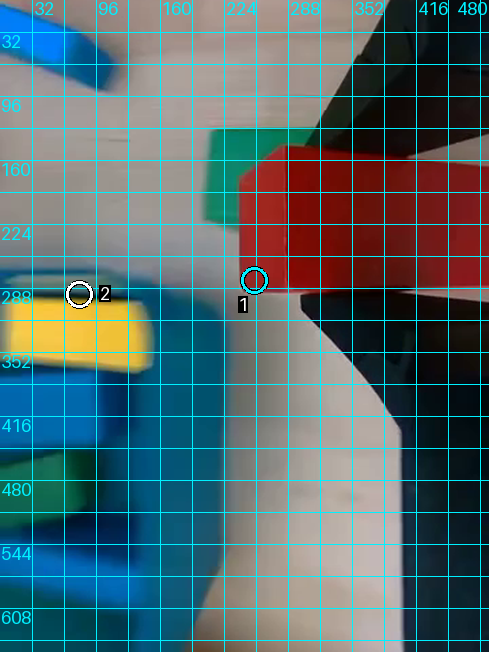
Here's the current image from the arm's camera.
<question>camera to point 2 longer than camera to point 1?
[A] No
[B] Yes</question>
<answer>[B]</answer>
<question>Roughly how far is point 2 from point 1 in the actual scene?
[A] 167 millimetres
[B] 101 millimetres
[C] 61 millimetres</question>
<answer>[B]</answer>
